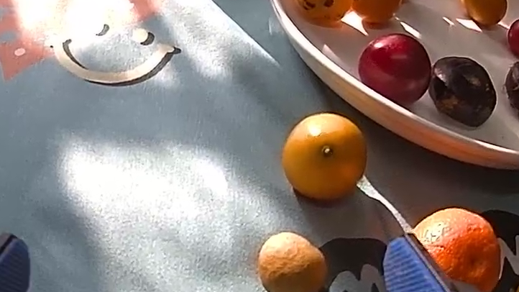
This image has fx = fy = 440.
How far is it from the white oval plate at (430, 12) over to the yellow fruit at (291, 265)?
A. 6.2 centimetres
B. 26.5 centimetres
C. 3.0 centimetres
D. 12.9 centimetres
B. 26.5 centimetres
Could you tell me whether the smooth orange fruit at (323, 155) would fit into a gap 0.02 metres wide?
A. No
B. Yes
A. No
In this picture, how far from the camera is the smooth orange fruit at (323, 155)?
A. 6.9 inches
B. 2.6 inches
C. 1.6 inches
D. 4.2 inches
A. 6.9 inches
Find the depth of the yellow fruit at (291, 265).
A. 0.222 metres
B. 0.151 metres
B. 0.151 metres
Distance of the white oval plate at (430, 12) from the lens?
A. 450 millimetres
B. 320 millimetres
B. 320 millimetres
